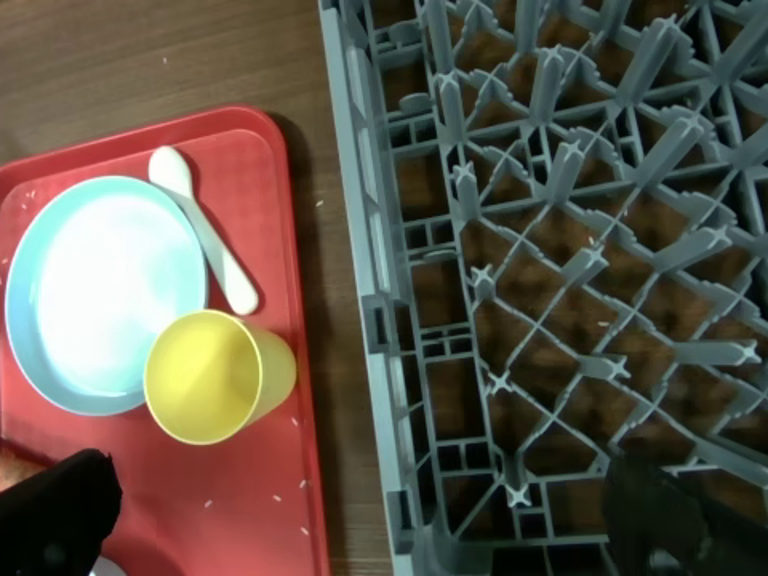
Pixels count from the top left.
> the yellow cup seen at [221, 368] less than 10 cm from the end effector fingertips
Answer yes or no.
No.
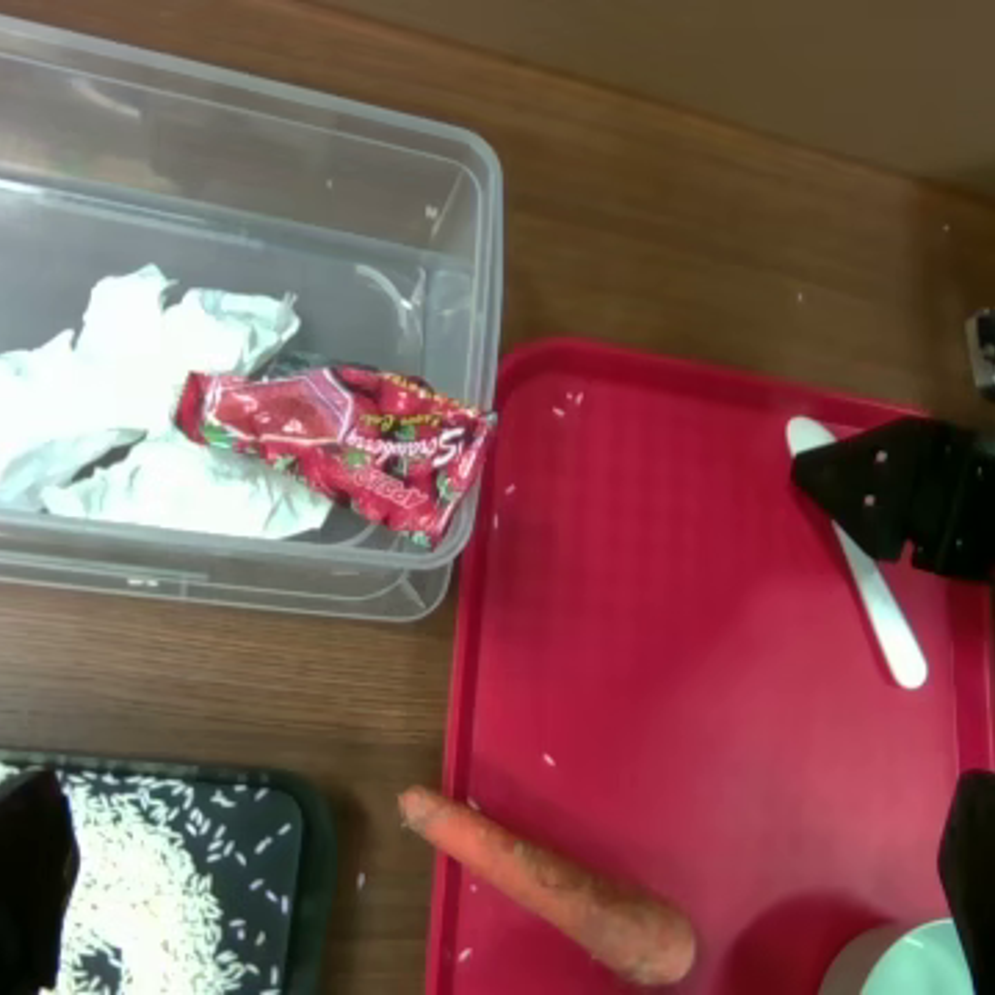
> the white spoon seen at [805, 432] less than 70 cm from the end effector fingertips
Answer yes or no.
Yes.
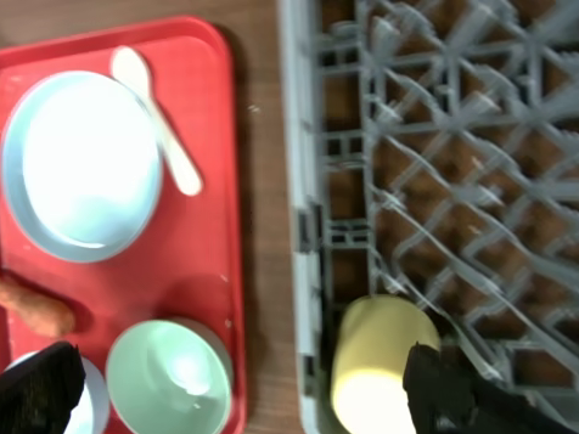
> the spoon seen at [129, 67] less than 50 cm from the end effector fingertips
Answer yes or no.
Yes.
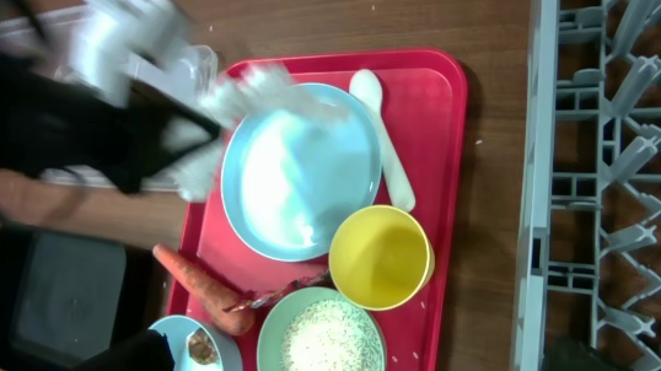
> the white spoon seen at [365, 84] less than 54 cm from the end effector fingertips
Answer yes or no.
Yes.
